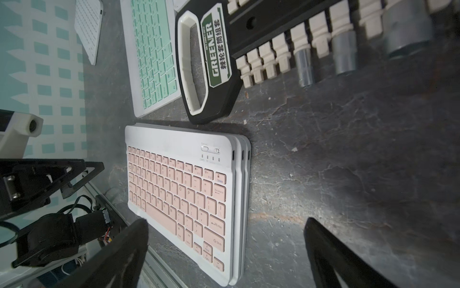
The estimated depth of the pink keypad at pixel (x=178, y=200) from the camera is 209 millimetres.
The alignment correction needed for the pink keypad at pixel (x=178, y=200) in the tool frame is 63 millimetres left and 71 millimetres down.
